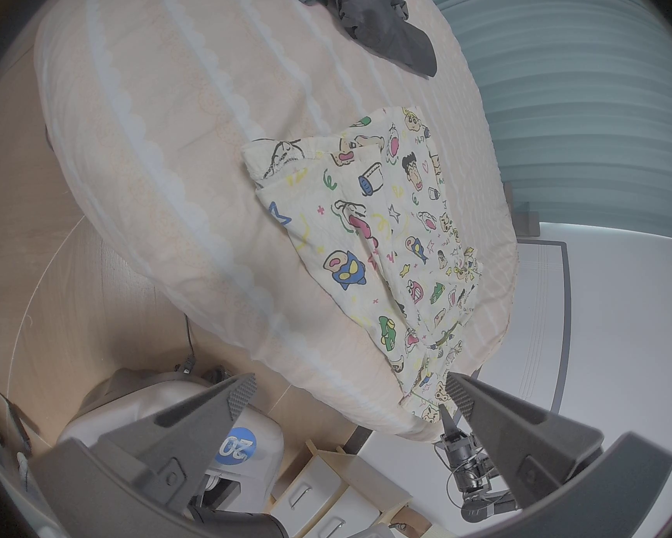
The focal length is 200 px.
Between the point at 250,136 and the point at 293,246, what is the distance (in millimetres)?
100

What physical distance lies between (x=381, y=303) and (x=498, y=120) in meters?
1.65

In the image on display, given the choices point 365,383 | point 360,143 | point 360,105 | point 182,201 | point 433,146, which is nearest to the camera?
point 182,201

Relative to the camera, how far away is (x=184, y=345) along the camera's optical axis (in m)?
0.45

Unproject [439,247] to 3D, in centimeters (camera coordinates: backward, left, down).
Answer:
(-35.0, -19.4, -4.2)

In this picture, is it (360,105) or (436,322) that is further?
(436,322)

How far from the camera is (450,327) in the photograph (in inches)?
16.47

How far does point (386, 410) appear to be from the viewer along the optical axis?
0.31 meters

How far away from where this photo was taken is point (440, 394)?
0.37 meters

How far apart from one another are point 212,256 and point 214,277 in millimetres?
16

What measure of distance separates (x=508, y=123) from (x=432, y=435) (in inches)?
72.12

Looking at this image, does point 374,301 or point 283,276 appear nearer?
point 283,276

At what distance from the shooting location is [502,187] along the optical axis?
96.8 centimetres

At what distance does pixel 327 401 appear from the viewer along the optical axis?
272 mm

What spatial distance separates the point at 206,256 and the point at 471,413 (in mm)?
184

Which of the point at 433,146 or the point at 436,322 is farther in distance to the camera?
the point at 436,322

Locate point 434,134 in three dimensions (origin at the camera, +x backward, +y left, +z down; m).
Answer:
(-0.340, -0.197, -0.278)

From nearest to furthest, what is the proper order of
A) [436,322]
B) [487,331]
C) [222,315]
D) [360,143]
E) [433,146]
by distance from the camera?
1. [222,315]
2. [360,143]
3. [433,146]
4. [436,322]
5. [487,331]

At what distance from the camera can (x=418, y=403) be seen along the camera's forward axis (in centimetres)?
34.3

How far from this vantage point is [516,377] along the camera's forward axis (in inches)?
25.80

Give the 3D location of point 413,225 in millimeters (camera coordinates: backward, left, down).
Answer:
(-281, -113, -66)

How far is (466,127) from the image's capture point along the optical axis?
0.49 metres

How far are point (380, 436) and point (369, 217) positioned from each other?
3.722 feet
